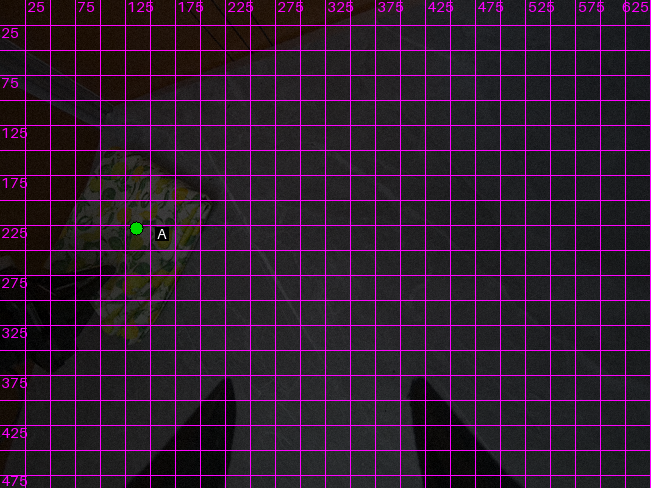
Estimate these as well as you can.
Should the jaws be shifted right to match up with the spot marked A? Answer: no
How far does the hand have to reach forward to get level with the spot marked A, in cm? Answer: The axial distance from the jaws to the spot marked A is 25.3 centimetres.
